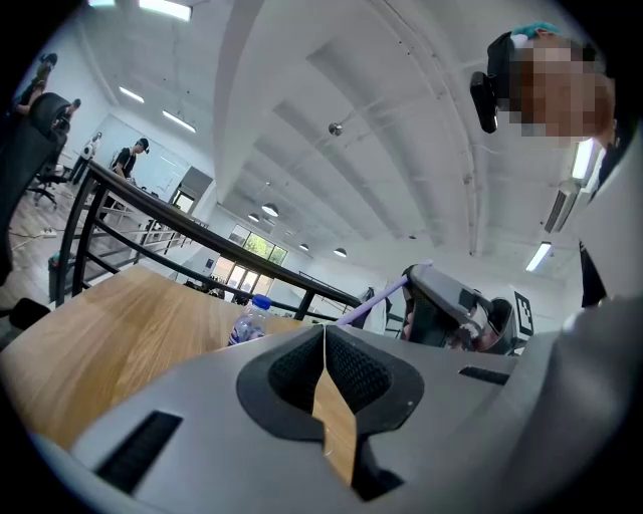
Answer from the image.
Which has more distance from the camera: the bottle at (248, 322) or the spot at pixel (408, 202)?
spot at pixel (408, 202)
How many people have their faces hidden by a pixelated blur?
One person has a pixelated face.
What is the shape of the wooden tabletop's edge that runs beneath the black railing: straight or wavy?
Straight
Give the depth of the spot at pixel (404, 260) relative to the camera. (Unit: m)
5.53
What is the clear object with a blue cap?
A plastic bottle
